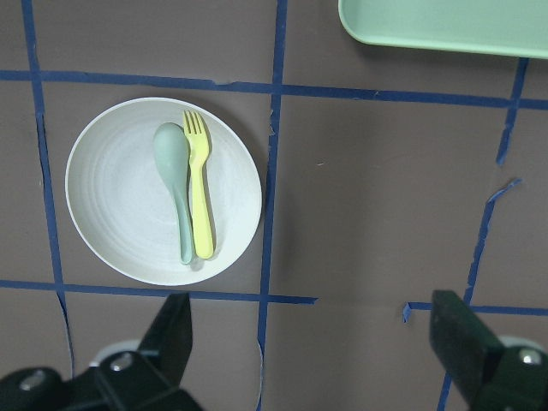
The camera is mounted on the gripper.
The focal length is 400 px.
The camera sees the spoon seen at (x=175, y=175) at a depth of 410 millimetres.
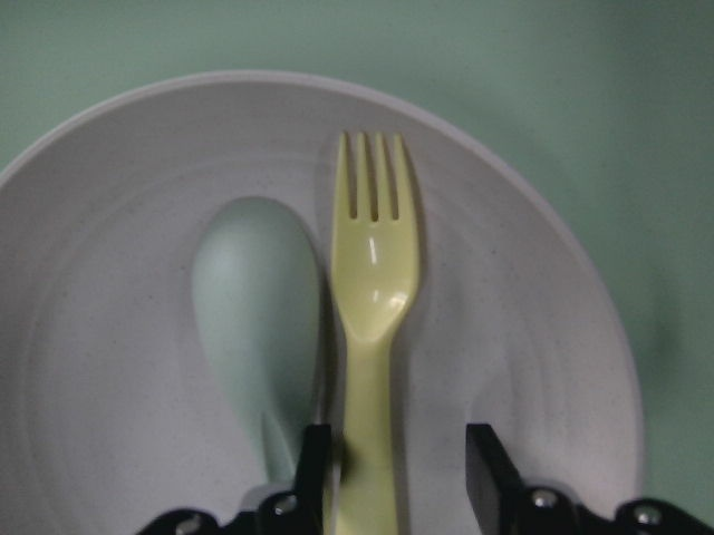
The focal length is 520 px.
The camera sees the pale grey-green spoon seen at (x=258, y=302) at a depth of 141 millimetres.
